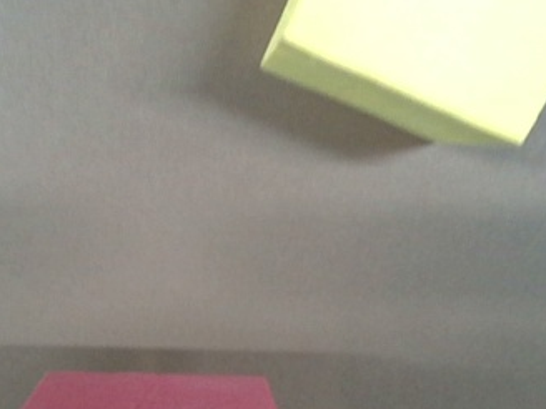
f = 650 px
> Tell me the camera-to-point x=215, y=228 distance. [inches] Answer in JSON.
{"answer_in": 8.6}
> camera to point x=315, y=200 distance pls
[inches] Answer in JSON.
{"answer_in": 8.7}
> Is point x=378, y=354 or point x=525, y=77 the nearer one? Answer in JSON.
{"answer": "point x=525, y=77"}
